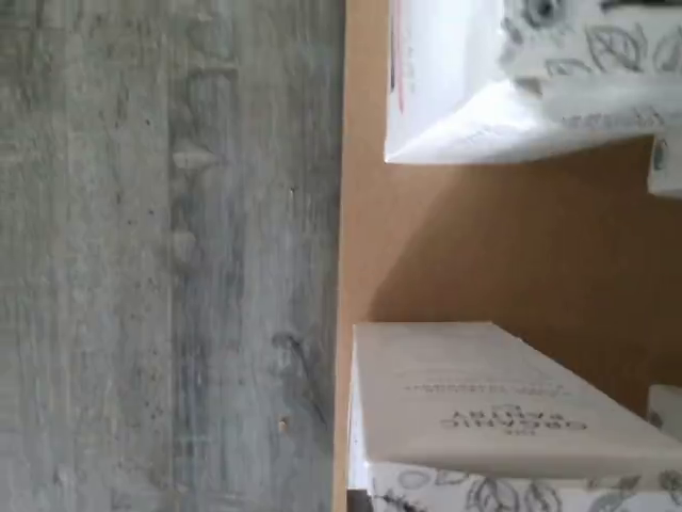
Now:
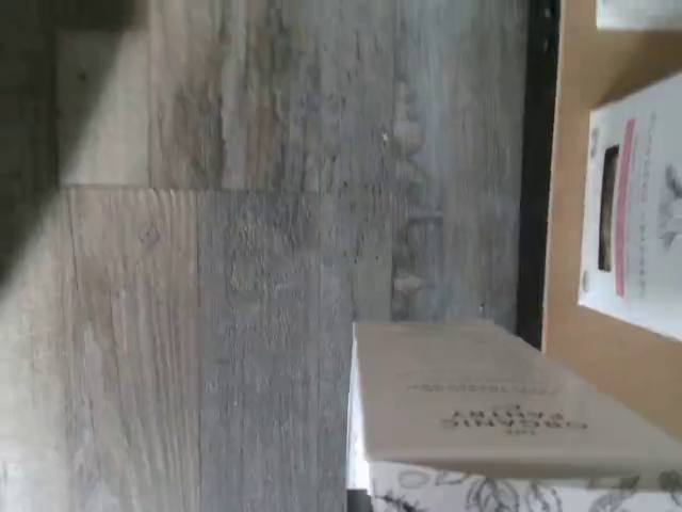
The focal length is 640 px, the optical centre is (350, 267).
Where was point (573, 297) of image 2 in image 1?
[380, 153]
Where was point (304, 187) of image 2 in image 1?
[41, 21]
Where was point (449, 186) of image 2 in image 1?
[243, 26]
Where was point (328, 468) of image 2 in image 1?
[88, 406]
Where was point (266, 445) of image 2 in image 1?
[2, 375]
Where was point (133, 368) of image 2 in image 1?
out of view
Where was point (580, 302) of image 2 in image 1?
[387, 160]
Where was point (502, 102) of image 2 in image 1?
out of view
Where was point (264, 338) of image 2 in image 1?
out of view
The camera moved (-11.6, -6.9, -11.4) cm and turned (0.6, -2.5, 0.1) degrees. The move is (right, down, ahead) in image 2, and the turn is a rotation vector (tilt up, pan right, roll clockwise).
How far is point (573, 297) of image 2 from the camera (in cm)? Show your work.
Same point in image 1: (380, 153)
Lens distortion: small
With the camera's turn undone = (380, 153) rotated by (-0.6, 2.5, -0.1) degrees = (408, 159)
Disparity in x = 408 − 573 = -165 px
Pixels from centre = 408 − 350 = 58 px
Depth = (focal length × move right − pixels from centre × move ahead) ÷ disparity = (640 × (-11.6) − 58 × (-11.4)) ÷ (-165) = (-7424 − (-661.2)) ÷ (-165) = -6762.8 ÷ (-165) = 41.0 cm
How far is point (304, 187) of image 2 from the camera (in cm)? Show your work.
Same point in image 1: (41, 21)
Lens distortion: small
With the camera's turn undone = (41, 21) rotated by (-0.6, 2.5, -0.1) degrees = (75, 34)
Disparity in x = 75 − 304 = -229 px
Pixels from centre = 75 − 350 = -275 px
Depth = (focal length × move right − pixels from centre × move ahead) ÷ disparity = (640 × (-11.6) − (-275) × (-11.4)) ÷ (-229) = (-7424 − 3135) ÷ (-229) = -10559 ÷ (-229) = 46.1 cm
